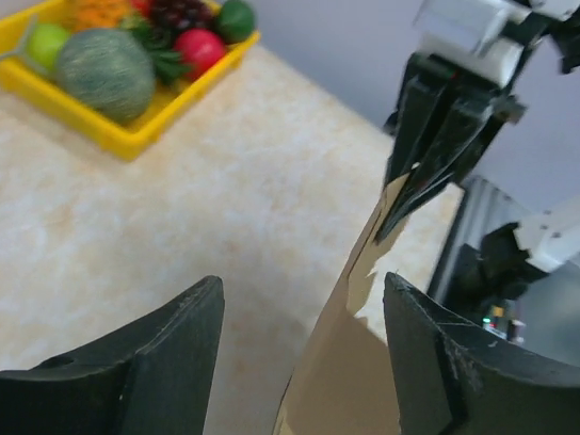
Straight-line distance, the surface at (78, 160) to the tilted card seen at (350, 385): 48.7cm.
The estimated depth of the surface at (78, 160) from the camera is 54.9cm.
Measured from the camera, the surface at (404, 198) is 29.7cm away.
